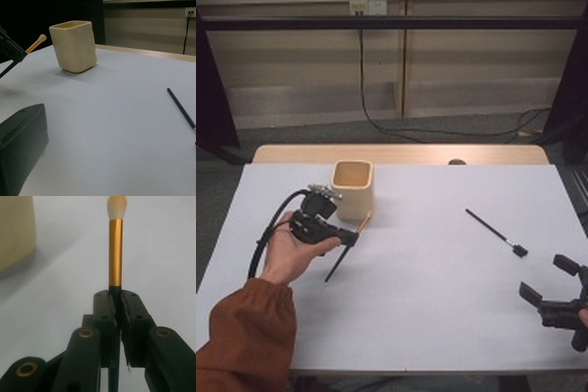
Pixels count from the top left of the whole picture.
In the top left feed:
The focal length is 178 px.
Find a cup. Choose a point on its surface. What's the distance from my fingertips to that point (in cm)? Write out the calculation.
Where the fingertips would meet: at (130, 107), depth ≈ 11.2 cm
Cup: at (73, 46), depth ≈ 40.2 cm
Ahead = object depth − fingertip depth = 40.2 − 11.2 = 29.0 cm
Right of the fingertips ≈ -10.5 cm
Down from the fingertips ≈ -12.3 cm
Straight-line distance = √(ahead² + right² + down²) = √(29.0² + (-10.5)² + (-12.3)²) = 33.2 cm
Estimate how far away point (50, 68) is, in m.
0.496
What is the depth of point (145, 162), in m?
0.206
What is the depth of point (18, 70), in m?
0.504
